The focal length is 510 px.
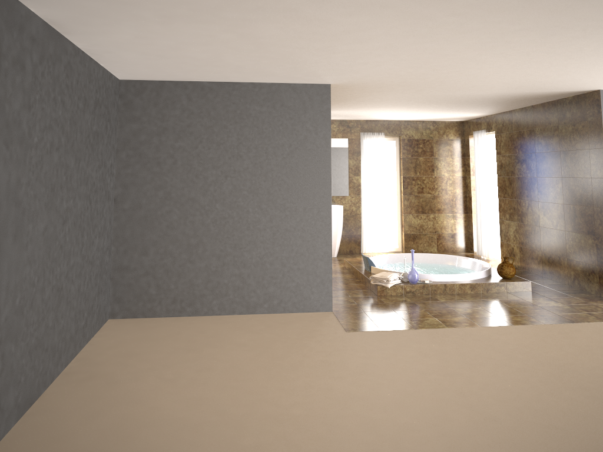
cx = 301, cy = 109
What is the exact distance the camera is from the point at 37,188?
3.32 meters

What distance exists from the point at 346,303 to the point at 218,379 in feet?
8.01

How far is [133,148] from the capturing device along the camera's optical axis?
546 cm

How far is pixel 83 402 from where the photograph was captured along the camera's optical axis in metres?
3.32

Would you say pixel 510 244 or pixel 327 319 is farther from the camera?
pixel 510 244

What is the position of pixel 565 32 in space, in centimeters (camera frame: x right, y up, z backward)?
(191, 55, -370)

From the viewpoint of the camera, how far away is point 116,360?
408cm

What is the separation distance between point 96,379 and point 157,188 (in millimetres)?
2074

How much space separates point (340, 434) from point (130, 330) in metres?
2.69

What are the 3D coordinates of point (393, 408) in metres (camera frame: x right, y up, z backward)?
(0.59, -1.91, -3.25)

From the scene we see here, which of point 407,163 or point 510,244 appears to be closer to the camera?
point 510,244

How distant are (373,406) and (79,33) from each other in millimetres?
3256

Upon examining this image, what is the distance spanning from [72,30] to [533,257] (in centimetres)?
700

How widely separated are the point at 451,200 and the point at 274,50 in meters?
6.71

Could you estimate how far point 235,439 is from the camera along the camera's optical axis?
2.86 meters

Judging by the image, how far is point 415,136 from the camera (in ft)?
32.2

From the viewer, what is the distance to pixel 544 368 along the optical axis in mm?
3898

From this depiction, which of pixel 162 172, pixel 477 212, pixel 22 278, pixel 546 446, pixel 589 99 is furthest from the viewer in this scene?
pixel 477 212

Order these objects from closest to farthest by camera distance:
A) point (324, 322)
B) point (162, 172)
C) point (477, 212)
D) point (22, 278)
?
point (22, 278) < point (324, 322) < point (162, 172) < point (477, 212)

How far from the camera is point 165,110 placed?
5556 mm

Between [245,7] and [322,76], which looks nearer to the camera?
[245,7]

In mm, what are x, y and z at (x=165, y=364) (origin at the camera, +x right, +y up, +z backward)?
(-1067, -2006, -4002)

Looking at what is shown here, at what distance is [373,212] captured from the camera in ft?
31.3
